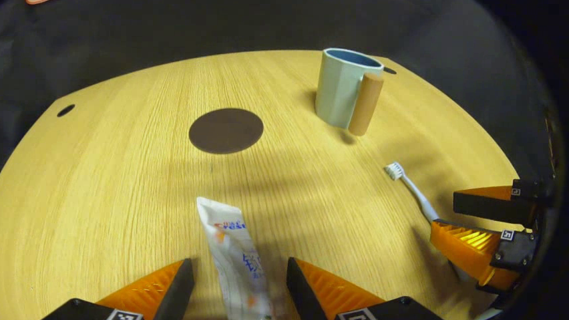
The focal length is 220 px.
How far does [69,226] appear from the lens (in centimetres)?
11.3

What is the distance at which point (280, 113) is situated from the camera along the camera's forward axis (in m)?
0.250

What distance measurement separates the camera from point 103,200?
141 mm

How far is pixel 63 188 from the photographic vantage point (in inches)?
5.50

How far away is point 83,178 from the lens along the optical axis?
0.153 meters

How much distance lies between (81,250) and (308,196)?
0.206 metres

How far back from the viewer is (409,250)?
141mm

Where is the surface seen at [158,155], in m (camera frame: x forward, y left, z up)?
(0.186, 0.124, 0.007)

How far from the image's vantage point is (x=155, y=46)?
0.337m

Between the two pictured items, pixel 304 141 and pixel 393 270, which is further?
pixel 304 141

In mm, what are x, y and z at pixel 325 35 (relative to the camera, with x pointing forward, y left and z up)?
(443, -120, 347)

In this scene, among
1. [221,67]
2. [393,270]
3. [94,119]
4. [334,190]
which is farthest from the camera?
[221,67]

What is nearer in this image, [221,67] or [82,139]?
[82,139]

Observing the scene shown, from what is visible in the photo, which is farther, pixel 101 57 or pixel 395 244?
pixel 101 57

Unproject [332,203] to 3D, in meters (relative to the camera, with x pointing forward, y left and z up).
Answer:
(0.168, -0.040, -0.039)

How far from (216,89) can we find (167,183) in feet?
0.623

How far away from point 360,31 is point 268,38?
0.257 m

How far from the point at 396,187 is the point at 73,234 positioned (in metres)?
0.309

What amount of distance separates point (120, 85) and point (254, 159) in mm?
361

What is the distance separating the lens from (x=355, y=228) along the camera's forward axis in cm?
15.3

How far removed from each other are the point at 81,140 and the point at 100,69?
0.275m

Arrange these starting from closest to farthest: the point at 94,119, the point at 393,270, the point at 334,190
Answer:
the point at 393,270
the point at 334,190
the point at 94,119

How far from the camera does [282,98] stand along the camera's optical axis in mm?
278
